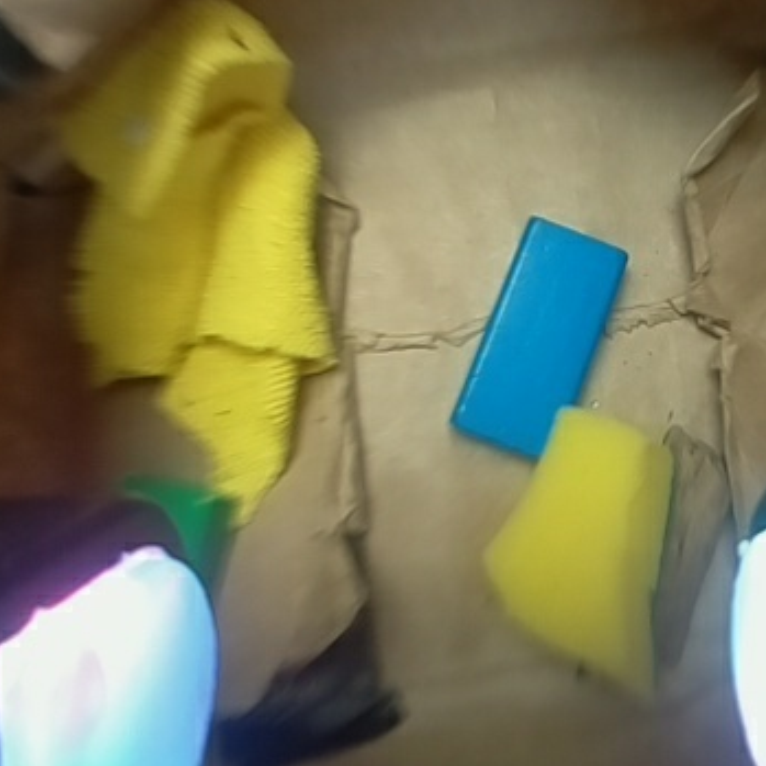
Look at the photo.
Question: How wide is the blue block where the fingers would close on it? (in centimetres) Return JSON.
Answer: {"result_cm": 2.8}

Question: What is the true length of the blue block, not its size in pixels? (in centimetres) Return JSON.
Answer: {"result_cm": 6.1}

